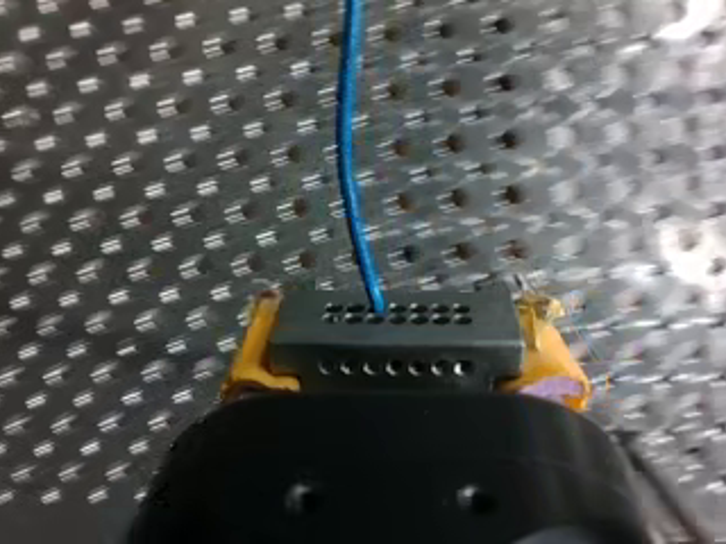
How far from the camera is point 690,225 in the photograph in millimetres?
238

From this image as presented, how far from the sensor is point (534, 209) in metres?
0.244

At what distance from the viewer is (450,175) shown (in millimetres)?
246

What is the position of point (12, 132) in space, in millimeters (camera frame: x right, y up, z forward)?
(-132, 53, 264)

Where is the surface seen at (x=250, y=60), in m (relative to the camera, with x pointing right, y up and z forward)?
(-0.041, 0.077, 0.250)

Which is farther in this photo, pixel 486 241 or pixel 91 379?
pixel 91 379

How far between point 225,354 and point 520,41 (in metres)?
0.159

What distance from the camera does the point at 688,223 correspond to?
23.8cm

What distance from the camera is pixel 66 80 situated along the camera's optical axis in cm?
26.0

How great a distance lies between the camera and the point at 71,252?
26.7cm

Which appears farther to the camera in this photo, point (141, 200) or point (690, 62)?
point (141, 200)

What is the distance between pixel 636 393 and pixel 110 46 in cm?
23.2

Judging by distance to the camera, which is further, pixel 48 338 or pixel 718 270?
pixel 48 338

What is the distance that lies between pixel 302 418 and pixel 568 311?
0.601 feet

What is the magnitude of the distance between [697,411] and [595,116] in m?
0.114

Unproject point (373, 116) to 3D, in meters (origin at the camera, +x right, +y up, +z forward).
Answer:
(0.004, 0.056, 0.247)

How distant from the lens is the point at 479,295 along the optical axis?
0.404 feet

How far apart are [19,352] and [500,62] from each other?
0.704 feet

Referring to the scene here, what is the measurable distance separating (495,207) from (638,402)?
89mm

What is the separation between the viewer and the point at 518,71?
0.786 ft

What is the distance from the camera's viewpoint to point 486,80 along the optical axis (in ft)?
0.791
